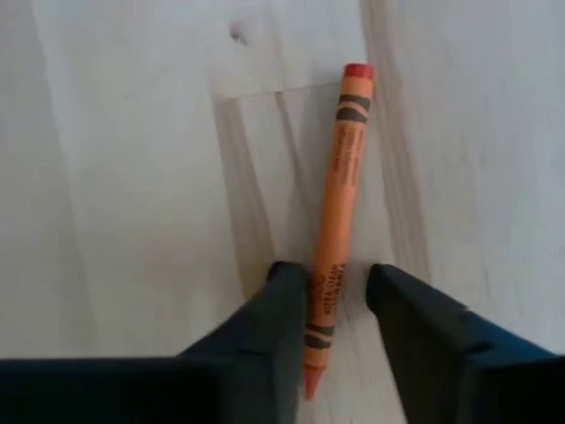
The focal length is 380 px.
**Depth of the spot at pixel 540,194 from the viewer?
1) 0.082 m
2) 0.141 m
3) 0.047 m
4) 0.243 m**
1) 0.082 m

**Give me the depth of the orange crayon near 337,236.
1) 0.078 m
2) 0.044 m**
1) 0.078 m

**Please tell me the depth of the spot at pixel 111,238 as seen from the camera.
1) 0.063 m
2) 0.091 m
3) 0.130 m**
2) 0.091 m

**Find the depth of the spot at pixel 331,68.
1) 0.037 m
2) 0.008 m
3) 0.018 m
4) 0.078 m**
4) 0.078 m

**Tell me the distance between the orange crayon near 337,236 and the spot at pixel 273,54.
1) 0.020 m
2) 0.161 m
3) 0.040 m
4) 0.080 m**
3) 0.040 m

